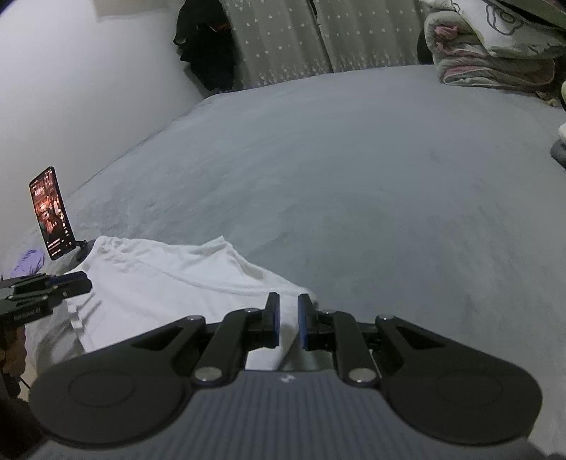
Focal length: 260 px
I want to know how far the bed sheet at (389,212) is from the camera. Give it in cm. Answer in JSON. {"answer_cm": 25.3}
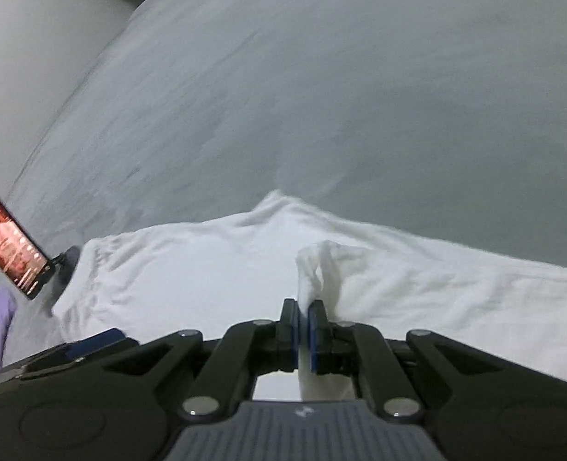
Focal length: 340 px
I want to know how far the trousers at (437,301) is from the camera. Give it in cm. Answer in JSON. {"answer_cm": 17.2}
